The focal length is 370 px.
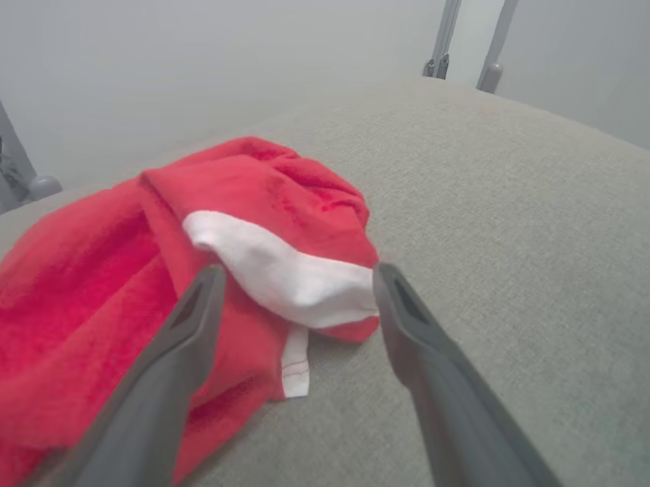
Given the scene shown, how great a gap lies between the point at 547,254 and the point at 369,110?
250 mm

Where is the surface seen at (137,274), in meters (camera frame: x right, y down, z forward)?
(-0.069, 0.012, 0.133)

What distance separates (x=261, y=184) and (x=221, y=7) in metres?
0.581

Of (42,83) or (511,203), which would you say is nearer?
(511,203)

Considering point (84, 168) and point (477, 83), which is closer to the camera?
point (84, 168)

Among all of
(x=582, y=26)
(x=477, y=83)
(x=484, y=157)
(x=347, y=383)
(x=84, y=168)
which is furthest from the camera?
(x=477, y=83)

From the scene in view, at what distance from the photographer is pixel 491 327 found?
0.212m

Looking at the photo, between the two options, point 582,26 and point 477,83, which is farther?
point 477,83

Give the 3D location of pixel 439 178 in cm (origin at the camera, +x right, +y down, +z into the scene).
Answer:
(9.6, -5.5, 32.2)

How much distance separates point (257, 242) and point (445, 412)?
2.90 inches

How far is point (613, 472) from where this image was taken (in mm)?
168

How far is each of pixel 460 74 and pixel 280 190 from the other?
109.3cm

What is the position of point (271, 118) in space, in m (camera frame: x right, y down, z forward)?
(-0.057, -0.132, 0.393)

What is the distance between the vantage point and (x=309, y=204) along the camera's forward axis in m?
0.142

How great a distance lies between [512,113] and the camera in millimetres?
465

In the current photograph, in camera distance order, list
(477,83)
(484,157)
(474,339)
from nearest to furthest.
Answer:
(474,339)
(484,157)
(477,83)

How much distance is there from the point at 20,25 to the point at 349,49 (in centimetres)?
58.9

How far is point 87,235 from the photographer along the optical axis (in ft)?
0.454

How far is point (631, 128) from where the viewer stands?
768mm

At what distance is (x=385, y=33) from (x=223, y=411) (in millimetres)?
908

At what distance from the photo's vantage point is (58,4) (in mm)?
429

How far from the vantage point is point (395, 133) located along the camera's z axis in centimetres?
38.3

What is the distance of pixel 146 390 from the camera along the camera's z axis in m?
0.065
